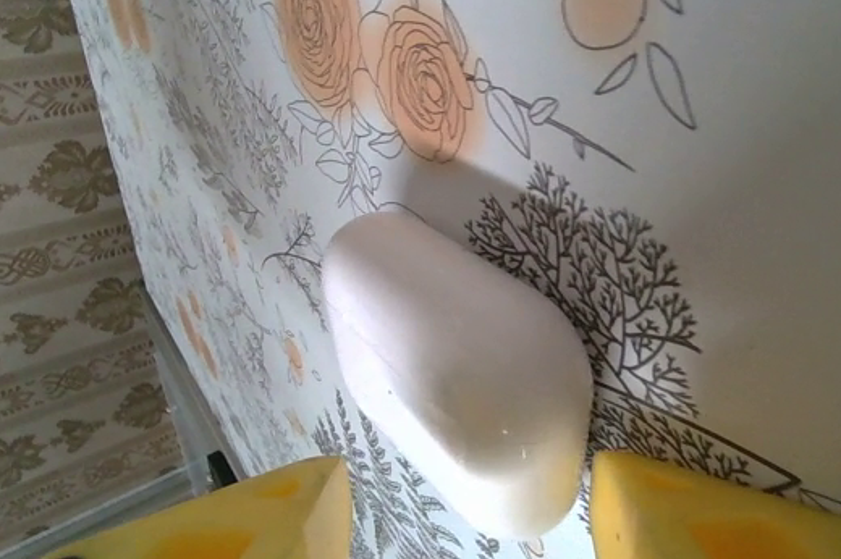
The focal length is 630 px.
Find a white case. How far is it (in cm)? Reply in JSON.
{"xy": [452, 372], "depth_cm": 8.9}
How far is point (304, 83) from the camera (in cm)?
14.8
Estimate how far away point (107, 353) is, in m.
0.624
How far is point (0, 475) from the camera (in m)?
0.615
